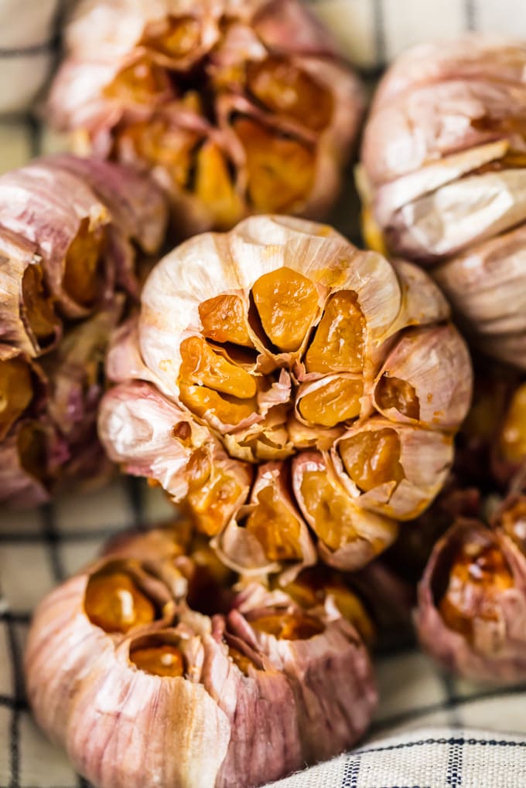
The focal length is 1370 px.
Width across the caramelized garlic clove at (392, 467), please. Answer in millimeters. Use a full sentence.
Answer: A gripper closing on the caramelized garlic clove at (392, 467) needs an opening of about 16 millimetres.
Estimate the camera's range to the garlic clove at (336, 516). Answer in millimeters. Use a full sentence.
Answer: The camera is separated from the garlic clove at (336, 516) by 193 millimetres.
